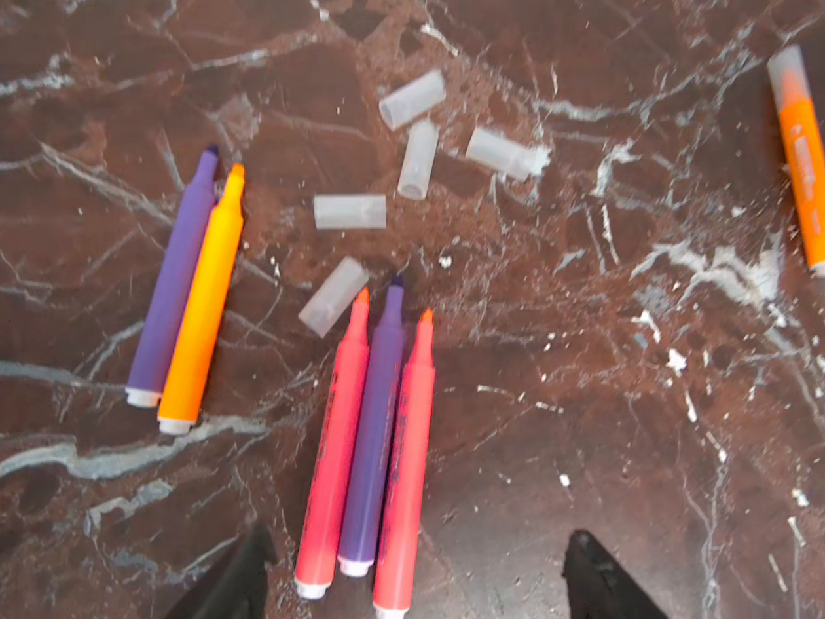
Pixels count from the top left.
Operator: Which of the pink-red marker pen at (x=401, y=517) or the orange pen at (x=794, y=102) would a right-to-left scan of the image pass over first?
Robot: the orange pen
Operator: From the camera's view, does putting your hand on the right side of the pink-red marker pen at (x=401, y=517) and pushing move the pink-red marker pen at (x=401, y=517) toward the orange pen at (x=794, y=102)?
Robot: no
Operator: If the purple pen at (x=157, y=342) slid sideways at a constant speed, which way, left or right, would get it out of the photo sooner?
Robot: left
